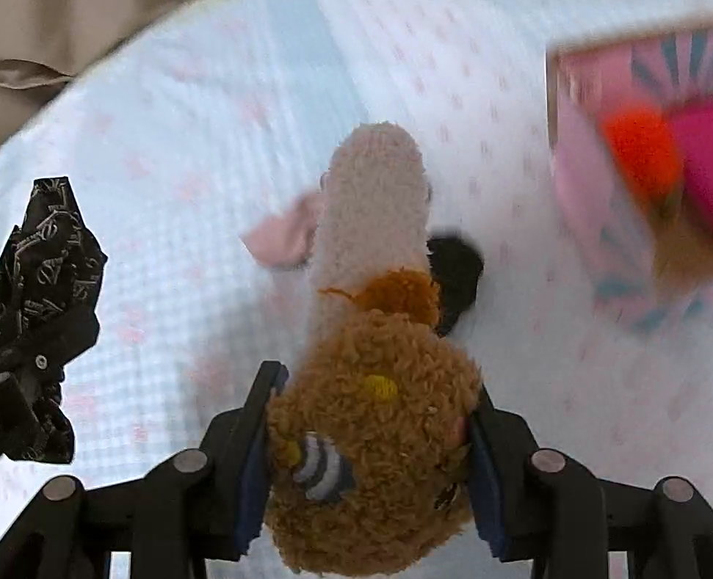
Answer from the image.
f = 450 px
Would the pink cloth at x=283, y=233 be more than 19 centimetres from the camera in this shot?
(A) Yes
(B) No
(A) Yes
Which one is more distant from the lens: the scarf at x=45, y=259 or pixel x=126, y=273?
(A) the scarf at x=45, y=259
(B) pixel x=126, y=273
(B) pixel x=126, y=273
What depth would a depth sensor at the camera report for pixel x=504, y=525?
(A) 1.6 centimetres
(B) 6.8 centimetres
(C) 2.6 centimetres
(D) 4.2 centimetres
(B) 6.8 centimetres
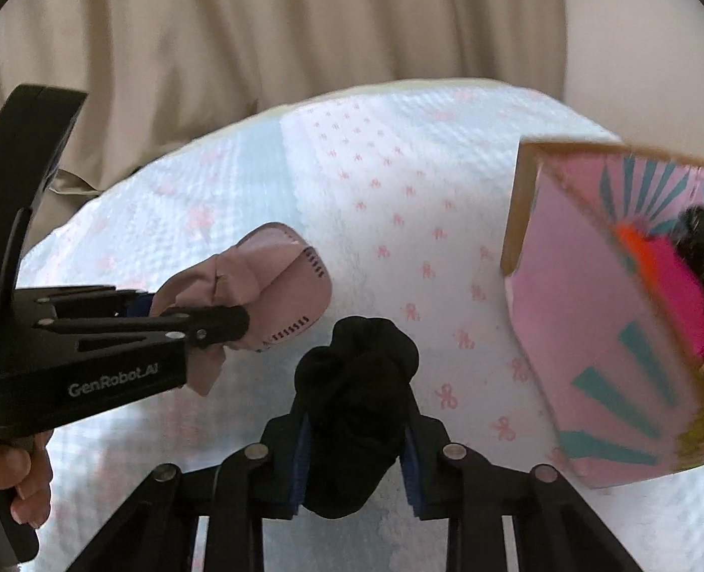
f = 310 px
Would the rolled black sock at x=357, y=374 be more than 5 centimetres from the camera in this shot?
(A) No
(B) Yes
(B) Yes
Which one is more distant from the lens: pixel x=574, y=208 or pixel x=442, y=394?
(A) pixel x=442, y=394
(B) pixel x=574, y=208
(A) pixel x=442, y=394
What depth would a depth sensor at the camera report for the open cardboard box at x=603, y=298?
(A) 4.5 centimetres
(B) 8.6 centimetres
(B) 8.6 centimetres
